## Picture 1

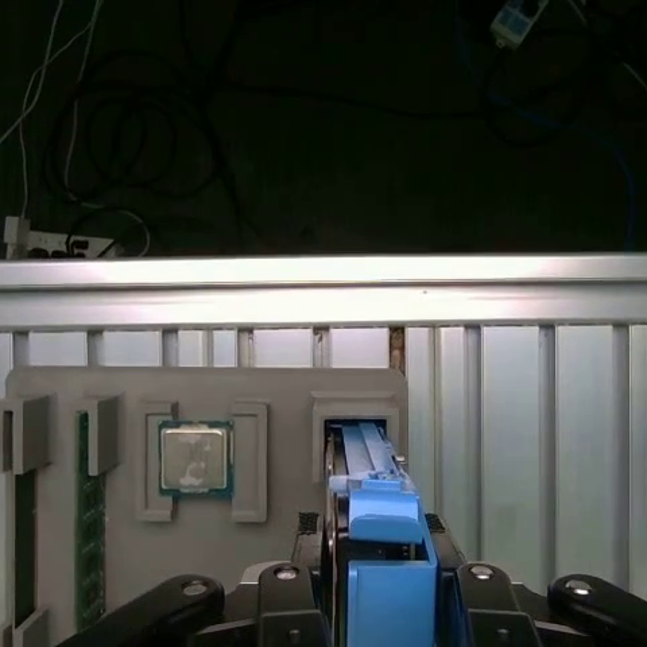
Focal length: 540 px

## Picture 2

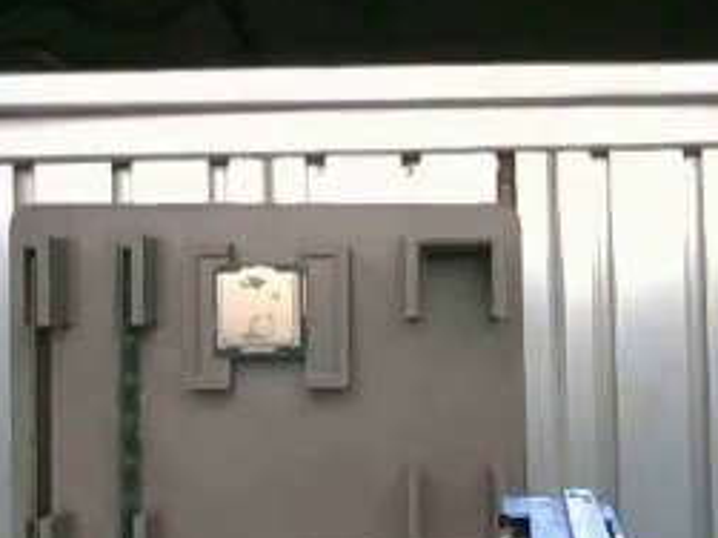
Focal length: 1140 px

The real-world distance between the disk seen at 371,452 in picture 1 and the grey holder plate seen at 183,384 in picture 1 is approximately 12.4 centimetres.
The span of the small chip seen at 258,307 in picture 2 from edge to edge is 3.4 centimetres.
